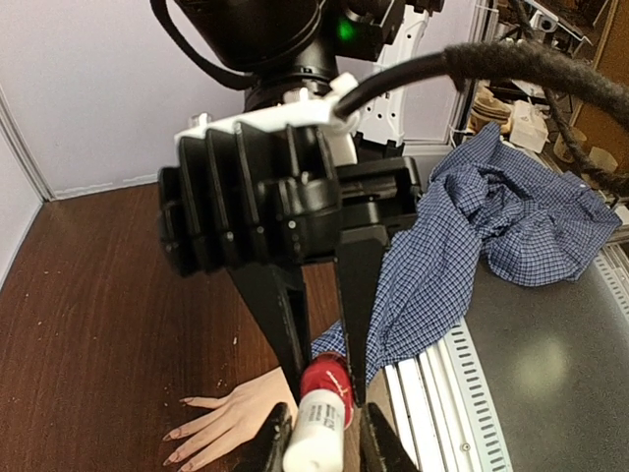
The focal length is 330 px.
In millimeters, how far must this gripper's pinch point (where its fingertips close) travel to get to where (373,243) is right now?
64

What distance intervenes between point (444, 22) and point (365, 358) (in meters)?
0.64

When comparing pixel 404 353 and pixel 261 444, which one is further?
pixel 404 353

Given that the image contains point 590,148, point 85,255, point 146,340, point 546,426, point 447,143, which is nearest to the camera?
point 546,426

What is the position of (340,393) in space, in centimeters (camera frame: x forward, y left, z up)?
(11.4, -0.6, -5.5)

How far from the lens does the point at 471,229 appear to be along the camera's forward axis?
18.16 inches

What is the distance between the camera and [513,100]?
0.97 metres

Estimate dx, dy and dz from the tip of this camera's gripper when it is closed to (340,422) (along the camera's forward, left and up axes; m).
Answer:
(-0.003, -0.004, 0.000)

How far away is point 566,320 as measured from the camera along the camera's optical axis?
41.6 cm

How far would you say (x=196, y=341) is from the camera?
16.02 inches

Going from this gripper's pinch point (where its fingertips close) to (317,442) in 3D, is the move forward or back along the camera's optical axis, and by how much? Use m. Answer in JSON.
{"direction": "back", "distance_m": 0.021}

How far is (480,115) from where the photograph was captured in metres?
0.71

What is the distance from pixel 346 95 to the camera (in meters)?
0.07

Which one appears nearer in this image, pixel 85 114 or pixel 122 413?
pixel 122 413

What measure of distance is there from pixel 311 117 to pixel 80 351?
51.1 cm

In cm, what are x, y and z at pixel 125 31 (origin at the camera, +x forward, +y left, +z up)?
(43.2, 35.3, 38.1)

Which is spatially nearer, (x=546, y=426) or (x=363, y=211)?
(x=363, y=211)

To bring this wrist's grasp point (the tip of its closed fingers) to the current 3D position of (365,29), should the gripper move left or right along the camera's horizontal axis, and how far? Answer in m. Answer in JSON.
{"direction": "right", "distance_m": 0.023}

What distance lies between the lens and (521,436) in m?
0.31

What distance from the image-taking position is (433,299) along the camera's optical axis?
0.42 meters

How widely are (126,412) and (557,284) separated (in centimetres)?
67.3

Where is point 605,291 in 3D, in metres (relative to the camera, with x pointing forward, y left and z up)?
(0.445, -0.510, -0.082)

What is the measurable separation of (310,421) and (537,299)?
1.627ft

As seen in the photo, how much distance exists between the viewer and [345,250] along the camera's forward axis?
0.403 ft

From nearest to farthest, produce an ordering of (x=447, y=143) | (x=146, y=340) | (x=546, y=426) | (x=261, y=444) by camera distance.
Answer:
(x=261, y=444) < (x=546, y=426) < (x=146, y=340) < (x=447, y=143)

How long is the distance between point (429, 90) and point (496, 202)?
274 mm

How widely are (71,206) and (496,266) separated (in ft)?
2.80
